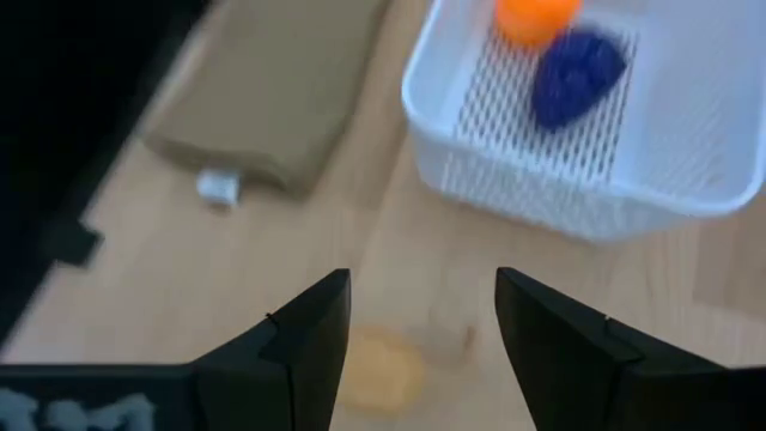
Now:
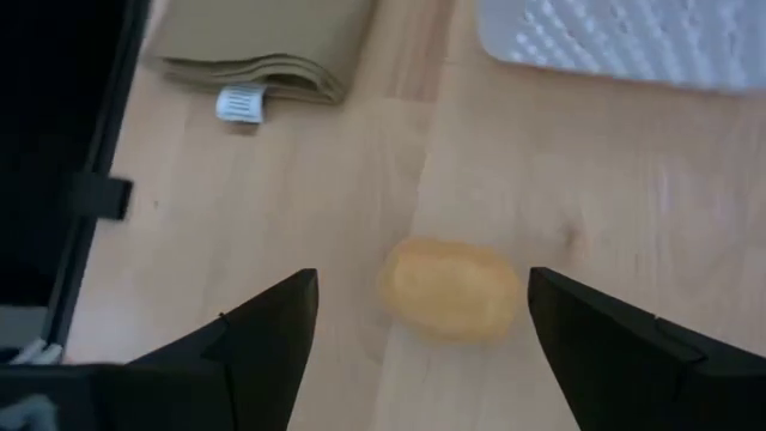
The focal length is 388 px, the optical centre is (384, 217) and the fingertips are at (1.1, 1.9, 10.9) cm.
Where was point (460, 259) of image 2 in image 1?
[381, 342]
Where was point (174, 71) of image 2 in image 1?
[168, 149]
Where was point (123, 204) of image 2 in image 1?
[86, 252]
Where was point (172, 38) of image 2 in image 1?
[175, 125]
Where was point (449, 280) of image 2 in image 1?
[367, 358]
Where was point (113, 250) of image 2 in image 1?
[64, 293]
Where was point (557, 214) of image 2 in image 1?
[460, 317]
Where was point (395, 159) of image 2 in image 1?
[340, 252]
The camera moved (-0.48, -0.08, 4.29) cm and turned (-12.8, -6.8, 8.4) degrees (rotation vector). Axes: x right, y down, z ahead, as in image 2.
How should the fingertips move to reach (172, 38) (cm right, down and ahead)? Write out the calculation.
In image 1: (175, 125)
Lens distortion: small
Corrected for the turn = (175, 125) rotated by (12.8, 6.8, -8.4) degrees = (201, 65)
Shift in x = 201 - 172 = 29 px
Pixels from centre = 201 - 384 = -183 px
Depth = (focal length * move right - pixels from centre * move ahead) / shift = (388 * (-0.48) - (-183) * 4.29) / 29 = (-186.24 - (-785.07)) / 29 = 598.83 / 29 = 20.6 cm
Right of the camera = (x - centre x) * depth / focal length = (172 - 384) * 20.6 / 388 = -11.3 cm
Down from the camera = (y - centre y) * depth / focal length = (38 - 217) * 20.6 / 388 = -9.5 cm
From the fingertips = (right, down, depth) - fingertips = (-11.3, -9.5, 20.6) - (1.1, 1.9, 10.9) = (-12.4, -11.4, 9.7) cm
Between the fingers? no
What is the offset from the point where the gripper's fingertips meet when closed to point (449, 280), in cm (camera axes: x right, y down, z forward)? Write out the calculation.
In image 1: (367, 358)
Lens distortion: small
Corrected for the turn = (367, 358) rotated by (12.8, 6.8, -8.4) degrees = (426, 264)
Shift in x = 426 - 449 = -23 px
Pixels from centre = 426 - 384 = 42 px
Depth = (focal length * move right - pixels from centre * move ahead) / shift = (388 * (-0.48) - 42 * 4.29) / (-23) = (-186.24 - 180.18) / (-23) = -366.42 / (-23) = 15.9 cm
Right of the camera = (x - centre x) * depth / focal length = (449 - 384) * 15.9 / 388 = 2.7 cm
Down from the camera = (y - centre y) * depth / focal length = (280 - 217) * 15.9 / 388 = 2.6 cm
From the fingertips = (right, down, depth) - fingertips = (2.7, 2.6, 15.9) - (1.1, 1.9, 10.9) = (1.6, 0.7, 5.0) cm
Between the fingers? no
